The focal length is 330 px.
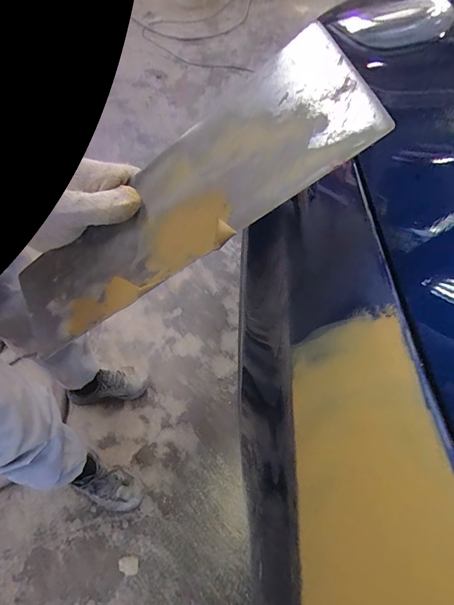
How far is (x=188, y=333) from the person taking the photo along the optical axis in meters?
1.263

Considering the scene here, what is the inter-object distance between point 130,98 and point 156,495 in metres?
2.075

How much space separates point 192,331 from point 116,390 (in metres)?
0.337

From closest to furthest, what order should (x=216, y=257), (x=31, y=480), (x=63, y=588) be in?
1. (x=31, y=480)
2. (x=63, y=588)
3. (x=216, y=257)

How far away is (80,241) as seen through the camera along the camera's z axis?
0.302 m

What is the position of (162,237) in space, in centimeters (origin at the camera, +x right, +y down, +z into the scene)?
(-5.2, -5.2, 26.7)

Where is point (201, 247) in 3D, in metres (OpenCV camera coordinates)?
(-0.019, -0.041, 0.248)

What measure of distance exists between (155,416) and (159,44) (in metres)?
2.339

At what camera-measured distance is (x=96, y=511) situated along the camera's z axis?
0.987 metres

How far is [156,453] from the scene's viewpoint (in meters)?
1.065

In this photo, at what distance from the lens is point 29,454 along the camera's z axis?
0.630 metres

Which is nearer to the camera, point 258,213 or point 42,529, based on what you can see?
point 258,213

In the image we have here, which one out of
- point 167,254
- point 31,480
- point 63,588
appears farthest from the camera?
point 63,588

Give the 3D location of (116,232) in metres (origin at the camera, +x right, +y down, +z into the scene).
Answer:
(-0.094, -0.060, 0.284)

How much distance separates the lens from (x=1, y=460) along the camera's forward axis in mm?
627

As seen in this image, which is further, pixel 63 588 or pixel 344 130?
pixel 63 588

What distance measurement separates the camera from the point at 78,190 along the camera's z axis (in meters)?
0.276

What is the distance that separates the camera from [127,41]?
7.023 feet

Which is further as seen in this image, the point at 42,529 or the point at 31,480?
the point at 42,529

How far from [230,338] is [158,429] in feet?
1.317

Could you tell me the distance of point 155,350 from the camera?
1.237 metres

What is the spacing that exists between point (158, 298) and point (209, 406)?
46.6 cm

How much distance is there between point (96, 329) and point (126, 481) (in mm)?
543
